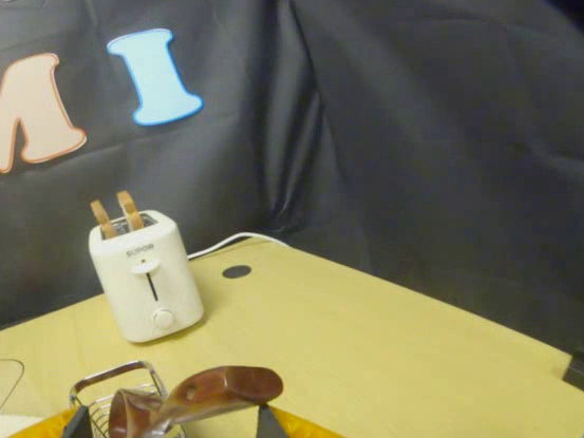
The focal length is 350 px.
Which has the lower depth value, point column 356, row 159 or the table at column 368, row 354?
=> the table at column 368, row 354
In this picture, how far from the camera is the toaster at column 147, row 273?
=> 38.1cm
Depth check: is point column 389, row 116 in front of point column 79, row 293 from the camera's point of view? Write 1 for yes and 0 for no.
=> 0
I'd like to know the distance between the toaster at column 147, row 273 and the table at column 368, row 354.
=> 28.9cm
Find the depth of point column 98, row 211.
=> 44.9cm
